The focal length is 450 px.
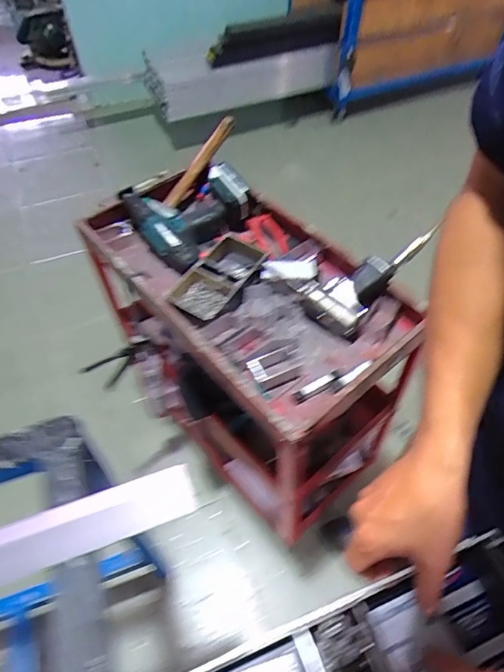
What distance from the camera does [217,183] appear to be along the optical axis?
3.104 ft

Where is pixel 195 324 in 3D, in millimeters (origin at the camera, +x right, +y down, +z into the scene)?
(-103, -21, 826)

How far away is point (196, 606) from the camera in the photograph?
3.692 feet

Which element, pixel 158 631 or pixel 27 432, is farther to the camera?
pixel 158 631

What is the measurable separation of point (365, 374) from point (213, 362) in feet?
0.79

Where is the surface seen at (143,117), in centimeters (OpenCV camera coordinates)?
(-61.1, -122.8, 255.0)

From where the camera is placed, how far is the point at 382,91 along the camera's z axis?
7.783 ft

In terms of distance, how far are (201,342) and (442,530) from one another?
507mm

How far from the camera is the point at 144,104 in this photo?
240.4 centimetres

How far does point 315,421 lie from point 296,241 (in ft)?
1.41

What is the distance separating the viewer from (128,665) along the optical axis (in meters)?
1.03

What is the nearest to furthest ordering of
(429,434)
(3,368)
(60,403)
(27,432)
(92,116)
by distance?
(429,434) → (27,432) → (3,368) → (60,403) → (92,116)

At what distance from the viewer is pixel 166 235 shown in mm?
916

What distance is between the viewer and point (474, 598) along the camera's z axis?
0.40m

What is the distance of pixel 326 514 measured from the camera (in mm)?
1252

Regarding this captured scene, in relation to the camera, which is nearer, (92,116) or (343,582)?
(343,582)

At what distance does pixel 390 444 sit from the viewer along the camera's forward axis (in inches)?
55.25

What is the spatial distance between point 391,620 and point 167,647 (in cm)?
89.6

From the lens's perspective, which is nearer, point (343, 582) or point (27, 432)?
point (27, 432)

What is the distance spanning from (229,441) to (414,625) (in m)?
0.86

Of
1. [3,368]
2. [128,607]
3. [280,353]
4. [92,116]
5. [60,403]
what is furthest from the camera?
[92,116]

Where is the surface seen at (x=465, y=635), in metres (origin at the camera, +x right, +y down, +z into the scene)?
(0.179, 0.251, 0.380)

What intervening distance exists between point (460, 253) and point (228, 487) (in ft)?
3.67
